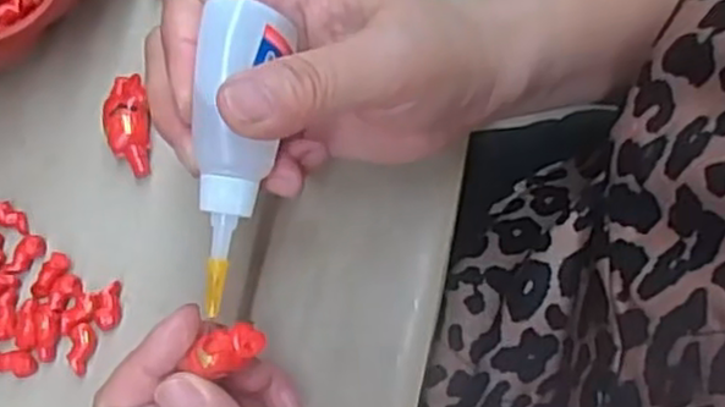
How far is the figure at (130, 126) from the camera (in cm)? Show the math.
Endpoints: (121, 76), (139, 179)
True size ≈ 4.1 cm
Size in the image = √((139 − 121)² + (179 − 76)²) = 105 px
Focal length ≈ 840 px
Distance from the camera = focal length × true size / size in the image = 840 × 4.1 / 105 = 32.8 cm
